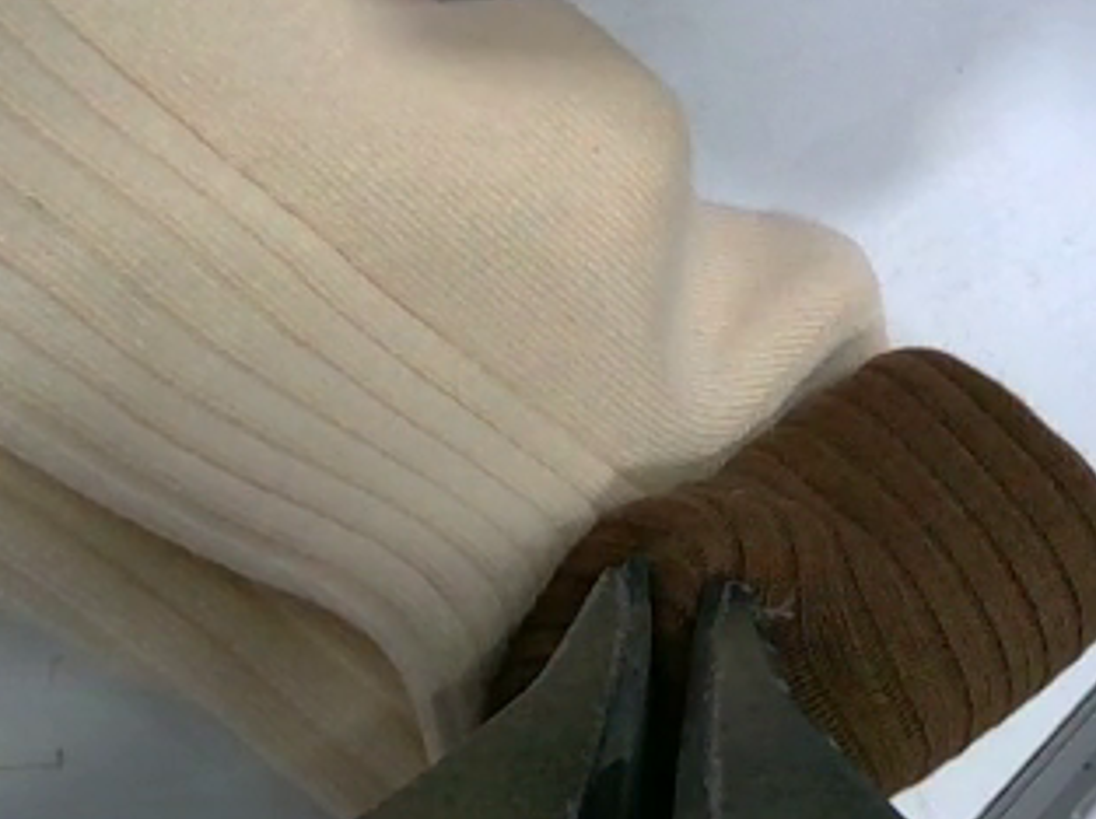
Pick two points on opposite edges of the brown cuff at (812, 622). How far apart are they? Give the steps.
True size ≈ 4.2 cm
Opposite edges: (722, 470), (909, 786)
Apparent size = √((909 − 722)² + (786 − 470)²) = 367 px
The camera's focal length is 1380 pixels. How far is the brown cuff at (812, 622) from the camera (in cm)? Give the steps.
Distance from the camera = focal length × true size ÷ apparent size = 1380 × 4.2 ÷ 367 = 15.8 cm
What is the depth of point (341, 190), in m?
0.13
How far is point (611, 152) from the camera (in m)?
0.15
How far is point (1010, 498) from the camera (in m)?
0.16
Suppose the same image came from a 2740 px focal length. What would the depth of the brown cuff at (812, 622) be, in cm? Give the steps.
Distance from the camera = focal length × true size ÷ apparent size = 2740 × 4.2 ÷ 367 = 31.4 cm
